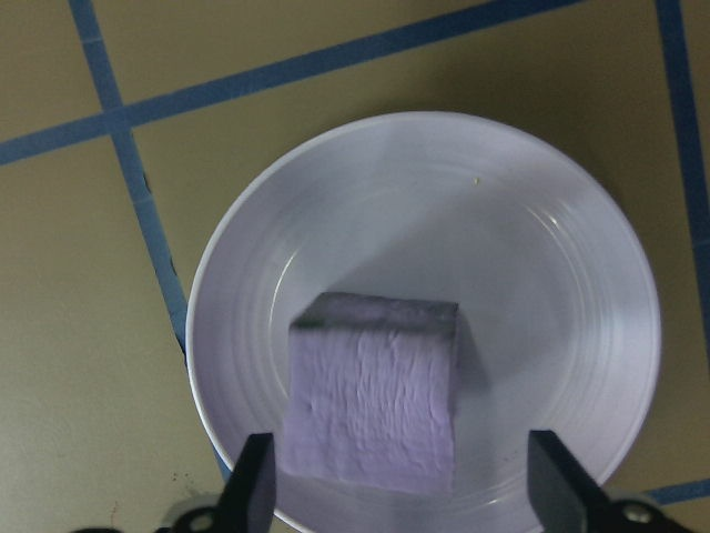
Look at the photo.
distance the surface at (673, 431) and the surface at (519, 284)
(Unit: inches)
4.2 inches
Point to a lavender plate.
(578, 289)
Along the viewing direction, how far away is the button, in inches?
Button not found
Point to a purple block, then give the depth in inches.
(371, 389), 7.5 inches
